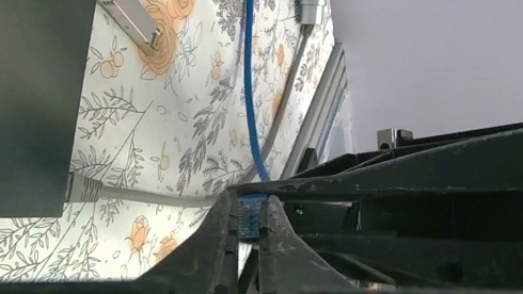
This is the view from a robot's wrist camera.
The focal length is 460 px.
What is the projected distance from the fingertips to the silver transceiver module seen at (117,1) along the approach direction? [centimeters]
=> 11.7 centimeters
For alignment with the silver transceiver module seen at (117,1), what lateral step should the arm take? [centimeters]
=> left: 6.5 centimeters
